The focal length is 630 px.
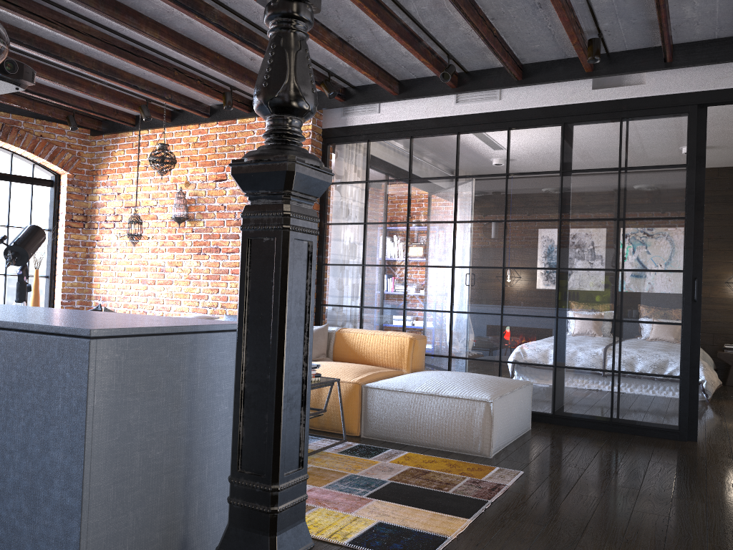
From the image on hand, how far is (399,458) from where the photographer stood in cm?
362

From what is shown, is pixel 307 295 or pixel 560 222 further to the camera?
pixel 560 222

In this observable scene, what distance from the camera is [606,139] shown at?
4755 mm

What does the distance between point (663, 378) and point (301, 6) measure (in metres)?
3.95

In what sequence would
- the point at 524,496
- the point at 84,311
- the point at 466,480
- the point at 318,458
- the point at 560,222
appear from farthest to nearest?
the point at 560,222, the point at 318,458, the point at 466,480, the point at 524,496, the point at 84,311

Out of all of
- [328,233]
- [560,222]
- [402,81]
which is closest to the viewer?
[560,222]

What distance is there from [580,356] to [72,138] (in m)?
5.75

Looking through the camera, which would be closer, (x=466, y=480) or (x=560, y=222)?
(x=466, y=480)

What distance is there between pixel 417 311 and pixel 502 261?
0.85 meters

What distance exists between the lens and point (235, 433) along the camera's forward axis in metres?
1.59

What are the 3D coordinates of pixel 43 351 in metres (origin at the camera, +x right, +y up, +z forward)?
(-0.77, -0.17, 1.52)

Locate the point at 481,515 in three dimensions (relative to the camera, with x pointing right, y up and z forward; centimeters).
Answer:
(50, -103, 276)

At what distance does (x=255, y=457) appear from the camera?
5.15 feet

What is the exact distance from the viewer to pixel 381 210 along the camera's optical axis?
562cm

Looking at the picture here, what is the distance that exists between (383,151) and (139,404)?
4.37 m

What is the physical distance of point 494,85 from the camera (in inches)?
194

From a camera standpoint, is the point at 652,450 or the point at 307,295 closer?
the point at 307,295

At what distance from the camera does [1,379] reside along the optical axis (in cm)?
159

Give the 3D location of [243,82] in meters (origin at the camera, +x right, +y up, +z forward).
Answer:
(-1.00, 1.59, 5.15)

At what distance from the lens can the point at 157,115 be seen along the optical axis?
6.36m

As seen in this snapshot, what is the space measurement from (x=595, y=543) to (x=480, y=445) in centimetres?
129

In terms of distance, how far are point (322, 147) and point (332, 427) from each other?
279 centimetres

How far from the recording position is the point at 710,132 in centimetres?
652
